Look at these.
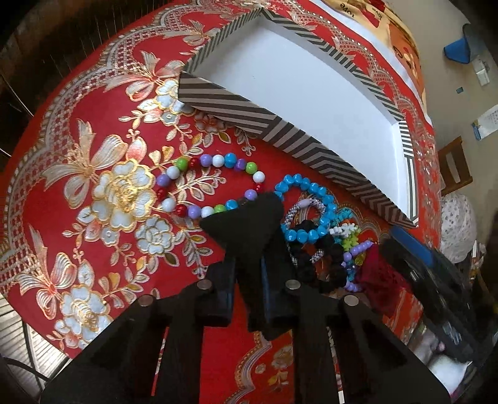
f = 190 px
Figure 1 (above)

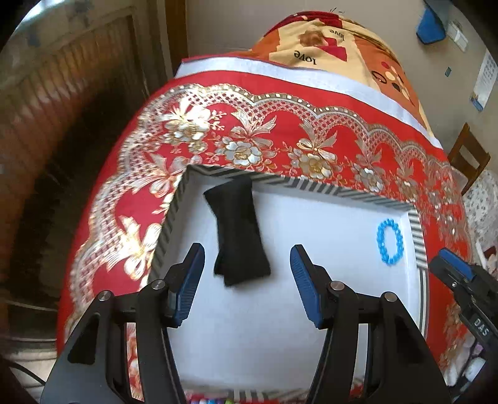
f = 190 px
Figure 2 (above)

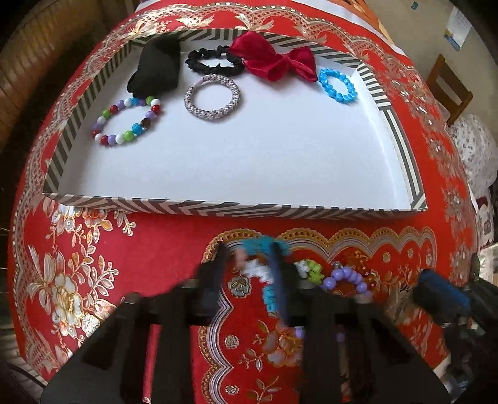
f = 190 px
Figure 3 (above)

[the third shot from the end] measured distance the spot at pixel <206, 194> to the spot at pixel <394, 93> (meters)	0.53
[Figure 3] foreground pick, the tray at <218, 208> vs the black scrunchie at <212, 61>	tray
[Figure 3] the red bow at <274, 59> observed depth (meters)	0.17
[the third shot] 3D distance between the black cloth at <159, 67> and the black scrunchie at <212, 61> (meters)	0.08
